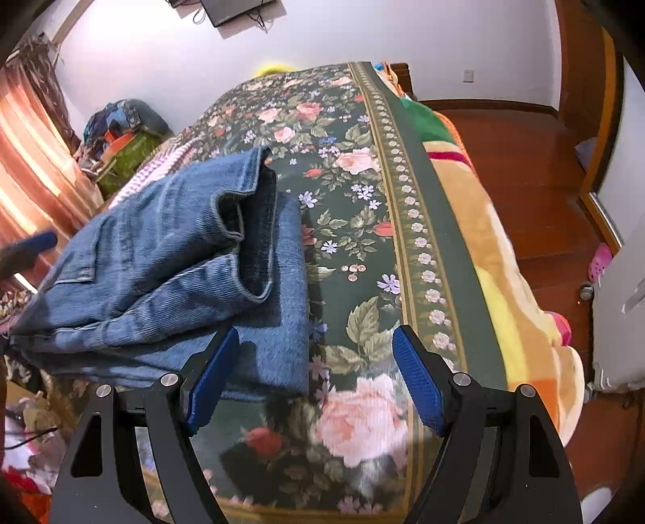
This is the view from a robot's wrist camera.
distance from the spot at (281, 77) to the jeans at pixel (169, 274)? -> around 71.0 centimetres
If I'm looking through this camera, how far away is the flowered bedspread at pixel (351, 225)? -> around 22.7 centimetres
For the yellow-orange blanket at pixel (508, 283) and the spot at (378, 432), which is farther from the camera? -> the yellow-orange blanket at pixel (508, 283)
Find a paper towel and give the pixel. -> no paper towel in view
